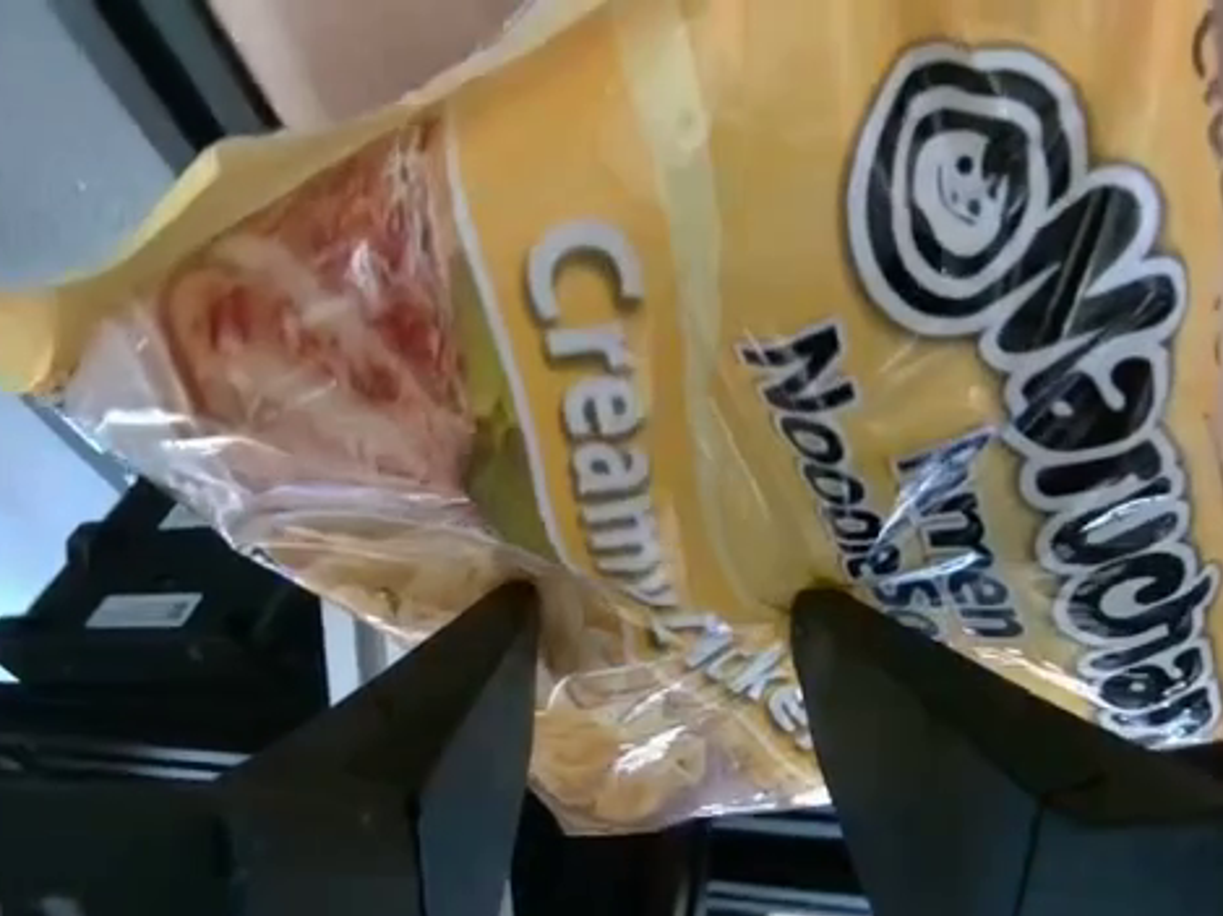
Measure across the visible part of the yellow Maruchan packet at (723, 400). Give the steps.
Actual size ~ 11.0 cm
Edges: (129, 466), (1218, 347)
Size in pixels = sqrt((1218 - 129)**2 + (466 - 347)**2) = 1095 px
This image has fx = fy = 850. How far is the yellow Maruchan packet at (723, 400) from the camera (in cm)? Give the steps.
Depth = focal length * actual size / size in pixels = 850 * 11.0 / 1095 = 8.5 cm
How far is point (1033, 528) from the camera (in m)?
0.09
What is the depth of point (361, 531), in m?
0.10
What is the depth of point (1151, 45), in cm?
6.4
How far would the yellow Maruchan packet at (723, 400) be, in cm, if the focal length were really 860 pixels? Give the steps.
Depth = focal length * actual size / size in pixels = 860 * 11.0 / 1095 = 8.6 cm
